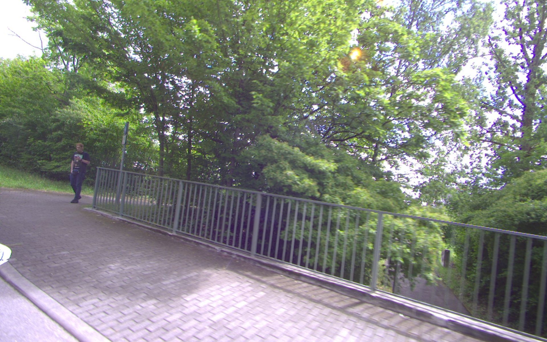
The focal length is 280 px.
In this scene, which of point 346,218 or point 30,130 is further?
point 30,130

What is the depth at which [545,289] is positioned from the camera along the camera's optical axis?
9411 millimetres

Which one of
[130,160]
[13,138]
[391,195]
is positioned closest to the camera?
[391,195]

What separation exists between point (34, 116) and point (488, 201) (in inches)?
804

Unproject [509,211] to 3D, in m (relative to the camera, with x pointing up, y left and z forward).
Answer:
(-1.08, -7.93, 9.49)

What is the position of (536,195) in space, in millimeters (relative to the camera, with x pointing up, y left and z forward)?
(-577, -9422, 10102)

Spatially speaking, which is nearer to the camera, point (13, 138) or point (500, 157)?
point (500, 157)

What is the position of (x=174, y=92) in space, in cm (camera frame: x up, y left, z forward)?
(201, 243, 684)

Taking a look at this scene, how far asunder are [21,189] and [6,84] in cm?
979

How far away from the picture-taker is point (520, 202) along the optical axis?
990 cm

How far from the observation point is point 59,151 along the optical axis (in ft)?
42.3

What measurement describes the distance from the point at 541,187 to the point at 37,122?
21.4 m

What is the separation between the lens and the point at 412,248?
6022 millimetres

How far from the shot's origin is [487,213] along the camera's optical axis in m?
11.5

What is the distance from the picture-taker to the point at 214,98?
5.70m

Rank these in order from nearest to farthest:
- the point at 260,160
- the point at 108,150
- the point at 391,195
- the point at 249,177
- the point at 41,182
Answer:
the point at 260,160 → the point at 391,195 → the point at 249,177 → the point at 41,182 → the point at 108,150

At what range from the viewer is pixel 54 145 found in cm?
1309

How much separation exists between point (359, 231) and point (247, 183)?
3.63 metres

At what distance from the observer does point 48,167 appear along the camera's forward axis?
1315 centimetres

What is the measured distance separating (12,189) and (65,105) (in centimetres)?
713

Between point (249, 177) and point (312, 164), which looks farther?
point (249, 177)

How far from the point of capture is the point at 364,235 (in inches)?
190

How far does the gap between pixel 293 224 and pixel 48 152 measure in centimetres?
1394
